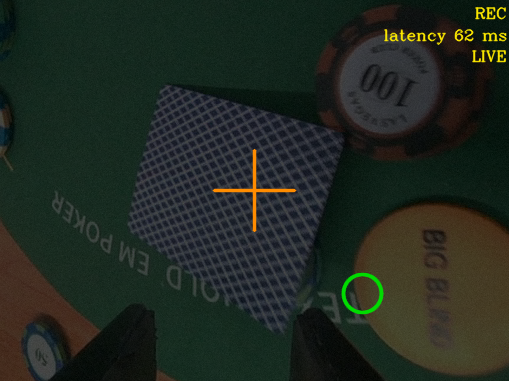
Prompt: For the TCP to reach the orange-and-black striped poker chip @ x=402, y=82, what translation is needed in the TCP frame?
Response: right 4.4 centimeters, then up 4.1 centimeters, then forward 4.5 centimeters

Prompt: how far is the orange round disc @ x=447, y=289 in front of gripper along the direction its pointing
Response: 2.9 centimeters

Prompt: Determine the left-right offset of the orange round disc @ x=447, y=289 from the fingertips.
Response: right 6.0 centimeters

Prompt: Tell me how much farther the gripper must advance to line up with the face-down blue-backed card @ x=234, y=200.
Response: 5.9 centimeters

